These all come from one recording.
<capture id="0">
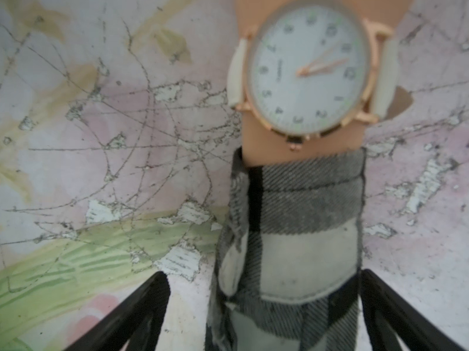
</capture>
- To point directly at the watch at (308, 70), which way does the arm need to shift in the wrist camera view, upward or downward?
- up
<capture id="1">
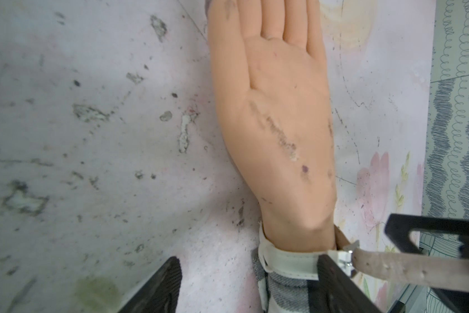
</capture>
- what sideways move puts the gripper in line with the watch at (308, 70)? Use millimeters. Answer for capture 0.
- 13 mm to the right
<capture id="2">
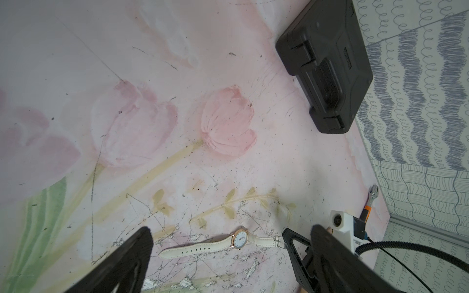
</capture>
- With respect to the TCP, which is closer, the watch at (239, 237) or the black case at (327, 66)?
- the watch
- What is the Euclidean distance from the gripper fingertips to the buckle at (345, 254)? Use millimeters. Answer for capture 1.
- 54 mm
